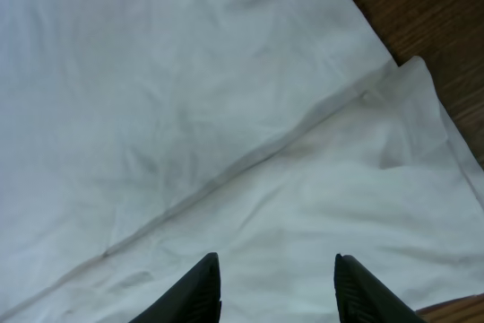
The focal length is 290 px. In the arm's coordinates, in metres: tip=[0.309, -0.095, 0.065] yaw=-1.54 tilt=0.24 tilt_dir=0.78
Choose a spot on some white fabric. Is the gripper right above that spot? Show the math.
White fabric: pixel (159, 92)
Spot straight below the gripper: (306, 187)
Error right in the picture ≈ -0.087 m
Error up in the picture ≈ 0.052 m
Picture right, in the arm's axes = (cos(yaw), sin(yaw)) = (cos(-1.54), sin(-1.54)) = (0.031, -1.000)
Picture up, in the arm's axes = (-sin(yaw), cos(yaw)) = (1.000, 0.031)
Move = error right * picture right + error up * picture up = -0.087 * (0.031, -1.000) + 0.052 * (1.000, 0.031) = (0.049, 0.089) m
Goal = tip + move = (0.309, -0.095) + (0.049, 0.089) = (0.358, -0.006) m
Distance to move = sqrt(0.049^2 + 0.089^2) = 0.102 m
Lined up (within 0.02 m)? 0.102 >= 0.02, so no
